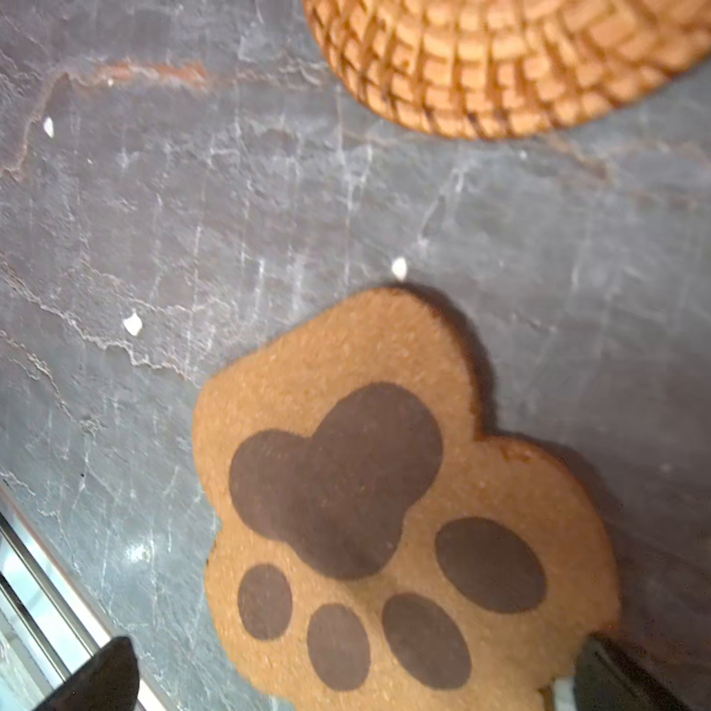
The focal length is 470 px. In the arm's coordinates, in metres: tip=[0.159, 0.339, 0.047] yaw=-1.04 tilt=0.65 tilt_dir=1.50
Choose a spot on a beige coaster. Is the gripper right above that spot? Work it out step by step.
Beige coaster: pixel (410, 566)
Going straight down, the gripper lands at: (404, 599)
Error right in the picture ≈ 0.002 m
Error up in the picture ≈ 0.009 m
Picture right, in the arm's axes = (cos(yaw), sin(yaw)) = (cos(-1.04), sin(-1.04)) = (0.506, -0.862)
Picture up, in the arm's axes = (-sin(yaw), cos(yaw)) = (0.862, 0.506)
Move = error right · picture right + error up · picture up = 0.002 · (0.506, -0.862) + 0.009 · (0.862, 0.506) = (0.009, 0.003) m
New position = tip + move = (0.159, 0.339) + (0.009, 0.003) = (0.168, 0.342) m
Distance to move = √(0.009² + 0.003²) = 0.009 m
Lined up (within 0.02 m)? 0.009 < 0.02, so yes
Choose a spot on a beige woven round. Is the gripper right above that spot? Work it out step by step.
Beige woven round: pixel (457, 67)
Going straight down, the gripper lands at: (404, 599)
Error right in the picture ≈ 0.012 m
Error up in the picture ≈ 0.113 m
Picture right, in the arm's axes = (cos(yaw), sin(yaw)) = (cos(-1.04), sin(-1.04)) = (0.506, -0.862)
Picture up, in the arm's axes = (-sin(yaw), cos(yaw)) = (0.862, 0.506)
Move = error right · picture right + error up · picture up = 0.012 · (0.506, -0.862) + 0.113 · (0.862, 0.506) = (0.103, 0.047) m
New position = tip + move = (0.159, 0.339) + (0.103, 0.047) = (0.262, 0.386) m
Distance to move = √(0.103² + 0.047²) = 0.113 m
Lined up (within 0.02 m)? 0.113 ≥ 0.02, so no
